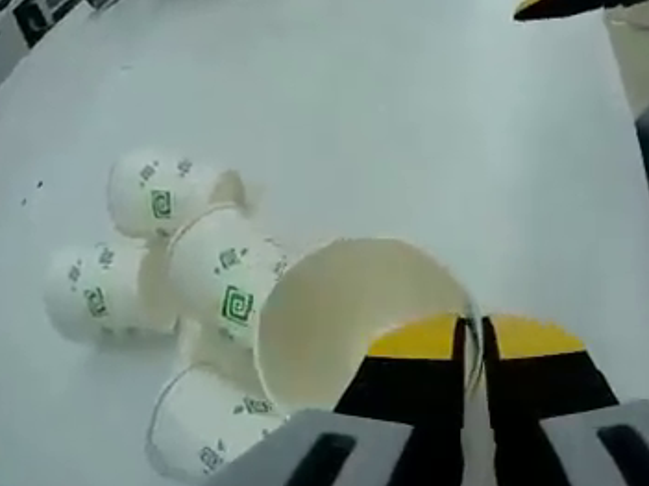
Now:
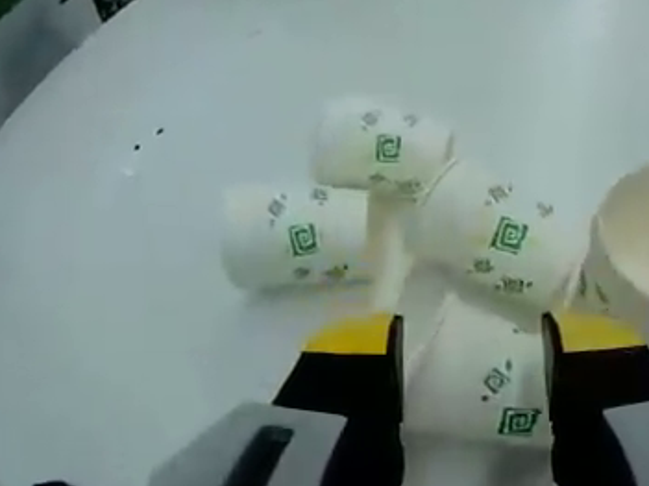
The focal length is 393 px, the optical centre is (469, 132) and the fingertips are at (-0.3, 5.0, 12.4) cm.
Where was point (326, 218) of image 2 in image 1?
[110, 282]
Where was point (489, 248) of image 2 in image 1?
[222, 318]
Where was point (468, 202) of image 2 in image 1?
[201, 267]
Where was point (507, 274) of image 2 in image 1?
[245, 343]
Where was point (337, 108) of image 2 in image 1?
[128, 162]
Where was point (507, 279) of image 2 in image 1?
[247, 351]
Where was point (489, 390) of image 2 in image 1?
[205, 465]
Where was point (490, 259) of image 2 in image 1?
[228, 328]
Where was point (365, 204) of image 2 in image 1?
[137, 266]
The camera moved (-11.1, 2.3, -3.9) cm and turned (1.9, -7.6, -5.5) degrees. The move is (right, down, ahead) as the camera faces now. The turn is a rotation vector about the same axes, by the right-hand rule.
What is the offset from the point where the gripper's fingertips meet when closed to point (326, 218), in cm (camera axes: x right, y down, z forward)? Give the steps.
In image 1: (110, 282)
Lens distortion: too large to triangulate
Depth by eye ~ 19.8 cm
Right of the camera ~ -7.7 cm
Down from the camera ~ 4.7 cm
From the fingertips = (right, down, depth) - fingertips = (-7.7, 4.7, 19.8) - (-0.3, 5.0, 12.4) = (-7.4, -0.3, 7.4) cm
Is that point where the fingertips would close? no
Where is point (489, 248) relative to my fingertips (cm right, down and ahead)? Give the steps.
In image 1: (222, 318)
Lens distortion: too large to triangulate
Depth by eye ~ 19.1 cm
Right of the camera ~ 1.0 cm
Down from the camera ~ 5.8 cm
From the fingertips = (right, down, depth) - fingertips = (1.0, 5.8, 19.1) - (-0.3, 5.0, 12.4) = (1.3, 0.8, 6.7) cm
Is that point where the fingertips would close? no
